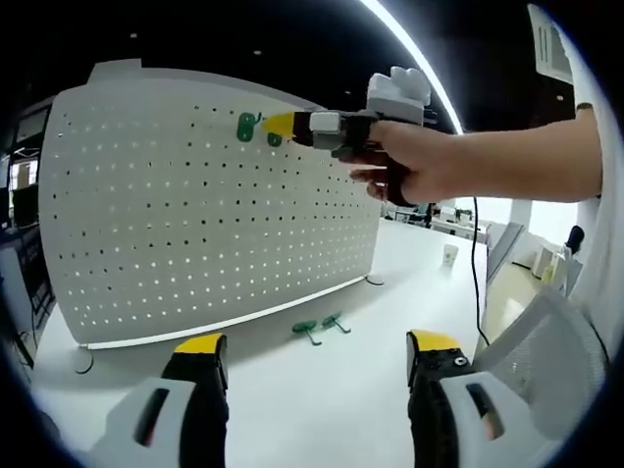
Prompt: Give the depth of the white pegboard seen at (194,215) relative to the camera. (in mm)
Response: 245 mm

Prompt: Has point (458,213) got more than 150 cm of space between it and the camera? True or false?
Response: true

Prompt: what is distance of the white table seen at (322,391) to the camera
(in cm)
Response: 20.5 cm

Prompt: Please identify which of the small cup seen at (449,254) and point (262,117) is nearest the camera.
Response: point (262,117)

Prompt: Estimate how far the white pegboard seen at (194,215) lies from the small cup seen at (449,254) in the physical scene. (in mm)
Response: 893 mm

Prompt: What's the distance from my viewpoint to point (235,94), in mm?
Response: 232 mm

